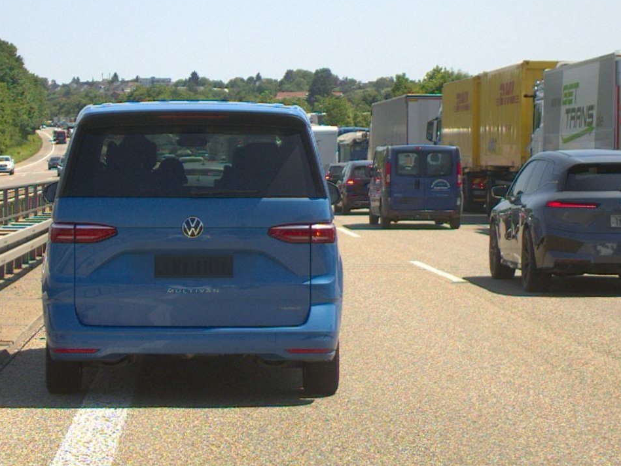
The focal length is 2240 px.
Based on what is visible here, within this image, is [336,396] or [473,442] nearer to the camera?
[473,442]

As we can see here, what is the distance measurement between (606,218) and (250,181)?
1263 cm

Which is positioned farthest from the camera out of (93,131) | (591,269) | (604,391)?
(591,269)

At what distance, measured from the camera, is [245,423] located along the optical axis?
12.9 metres

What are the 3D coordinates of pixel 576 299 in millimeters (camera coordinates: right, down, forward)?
(3000, 739, 25468)

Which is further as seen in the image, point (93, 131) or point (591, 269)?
point (591, 269)

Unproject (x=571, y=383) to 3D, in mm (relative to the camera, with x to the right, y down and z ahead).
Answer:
(1794, 1029, 15551)

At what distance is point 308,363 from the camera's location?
43.6ft

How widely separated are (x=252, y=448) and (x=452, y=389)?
11.7 ft

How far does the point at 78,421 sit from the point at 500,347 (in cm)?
643

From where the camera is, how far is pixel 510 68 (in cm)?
6320

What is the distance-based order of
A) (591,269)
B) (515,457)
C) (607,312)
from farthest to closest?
(591,269), (607,312), (515,457)

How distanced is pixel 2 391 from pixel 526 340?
20.5 ft

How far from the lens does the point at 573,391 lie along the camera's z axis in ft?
49.2

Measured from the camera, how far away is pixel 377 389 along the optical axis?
1502 cm

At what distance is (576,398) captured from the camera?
14542 mm

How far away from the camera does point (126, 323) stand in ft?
43.9

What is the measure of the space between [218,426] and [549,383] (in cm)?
349

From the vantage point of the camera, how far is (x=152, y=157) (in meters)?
14.8

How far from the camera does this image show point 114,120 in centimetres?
1340

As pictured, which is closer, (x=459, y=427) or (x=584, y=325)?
(x=459, y=427)

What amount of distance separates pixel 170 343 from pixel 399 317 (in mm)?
9140

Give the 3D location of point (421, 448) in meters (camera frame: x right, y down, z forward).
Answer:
(0.59, 1.13, 11.90)
